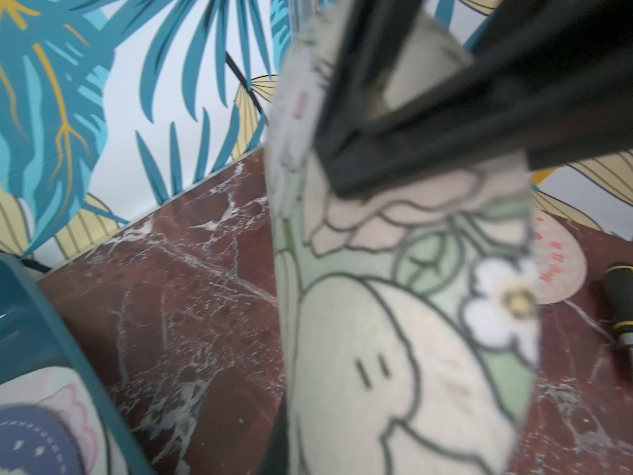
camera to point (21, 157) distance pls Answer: About 301 millimeters
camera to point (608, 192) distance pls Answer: About 390 millimeters
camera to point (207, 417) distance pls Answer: About 232 millimeters
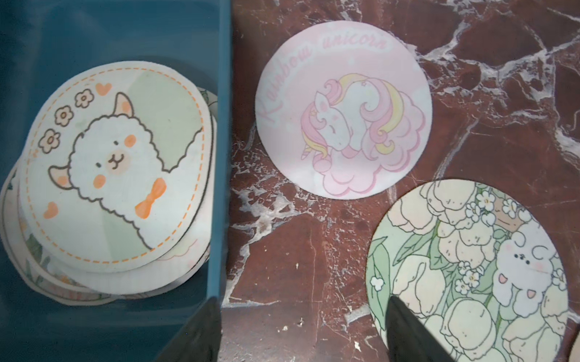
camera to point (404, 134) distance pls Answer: About 241 millimeters
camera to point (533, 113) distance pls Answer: About 239 millimeters
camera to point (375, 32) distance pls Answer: About 255 millimeters
